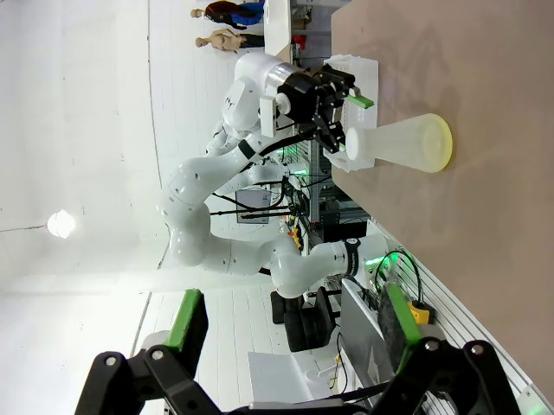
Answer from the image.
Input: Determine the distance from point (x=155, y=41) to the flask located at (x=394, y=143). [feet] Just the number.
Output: 15.1
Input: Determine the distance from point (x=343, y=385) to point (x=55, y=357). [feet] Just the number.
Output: 9.9
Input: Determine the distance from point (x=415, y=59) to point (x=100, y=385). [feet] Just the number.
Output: 2.1
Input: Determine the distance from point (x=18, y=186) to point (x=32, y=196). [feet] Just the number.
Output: 1.1
